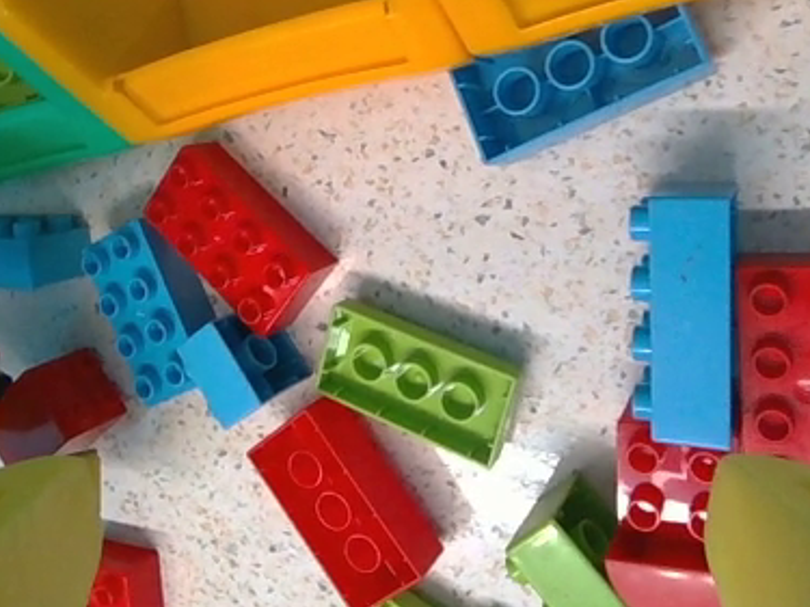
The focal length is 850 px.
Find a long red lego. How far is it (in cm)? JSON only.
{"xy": [344, 493], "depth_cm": 27.0}
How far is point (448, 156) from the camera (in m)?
0.265
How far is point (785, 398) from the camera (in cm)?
21.2
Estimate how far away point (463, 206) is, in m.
0.265
